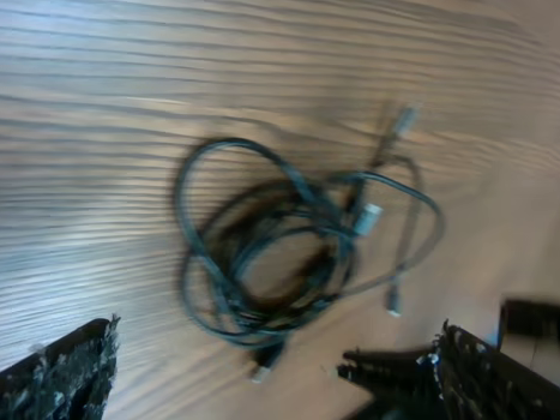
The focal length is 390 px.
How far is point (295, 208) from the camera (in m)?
0.28
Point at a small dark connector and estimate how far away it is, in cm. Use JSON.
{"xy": [269, 354], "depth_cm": 32.5}
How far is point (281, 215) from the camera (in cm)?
27.2
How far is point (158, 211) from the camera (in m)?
0.21
